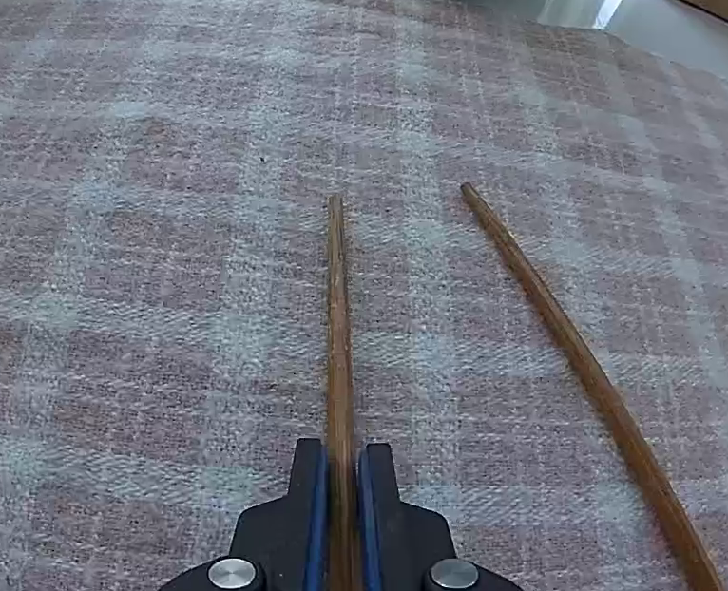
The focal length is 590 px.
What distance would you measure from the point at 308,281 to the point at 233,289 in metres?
0.02

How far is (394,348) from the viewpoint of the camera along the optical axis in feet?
0.48

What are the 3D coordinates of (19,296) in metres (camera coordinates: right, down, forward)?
(-0.088, 0.000, 0.132)

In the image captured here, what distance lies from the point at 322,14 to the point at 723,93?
222mm

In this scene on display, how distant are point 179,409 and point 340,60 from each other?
0.466ft

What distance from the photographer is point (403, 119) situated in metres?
0.19

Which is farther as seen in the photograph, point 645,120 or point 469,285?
point 645,120

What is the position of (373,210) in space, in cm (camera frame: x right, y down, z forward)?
(0.3, -2.5, 16.9)

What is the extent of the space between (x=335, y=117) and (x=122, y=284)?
0.09 metres

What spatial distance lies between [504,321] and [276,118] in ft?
0.32

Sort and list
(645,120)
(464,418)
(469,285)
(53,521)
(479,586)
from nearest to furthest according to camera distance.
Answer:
(479,586)
(53,521)
(464,418)
(469,285)
(645,120)

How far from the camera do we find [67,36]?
0.19m

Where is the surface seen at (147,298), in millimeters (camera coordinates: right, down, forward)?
(-54, 1, 140)

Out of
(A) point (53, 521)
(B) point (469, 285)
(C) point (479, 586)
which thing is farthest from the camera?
(B) point (469, 285)

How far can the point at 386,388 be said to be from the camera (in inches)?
5.48

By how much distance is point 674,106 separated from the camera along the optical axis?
243mm

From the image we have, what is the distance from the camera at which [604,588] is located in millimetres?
120

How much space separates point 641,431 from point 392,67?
0.15 meters

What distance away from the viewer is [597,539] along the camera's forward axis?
0.418 ft

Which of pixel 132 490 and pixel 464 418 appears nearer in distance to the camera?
pixel 132 490

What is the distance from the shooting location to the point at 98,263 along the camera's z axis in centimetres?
14.2

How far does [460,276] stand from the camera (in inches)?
6.36

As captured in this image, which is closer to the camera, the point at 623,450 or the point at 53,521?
the point at 53,521
